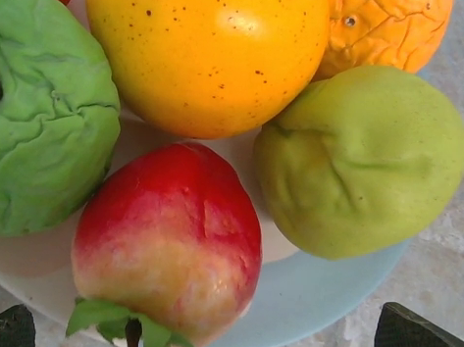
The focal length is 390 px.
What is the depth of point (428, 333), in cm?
7.5
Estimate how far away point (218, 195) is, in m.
0.118
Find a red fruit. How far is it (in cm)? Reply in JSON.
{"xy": [170, 240], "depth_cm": 10.3}
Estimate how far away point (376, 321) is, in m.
0.180
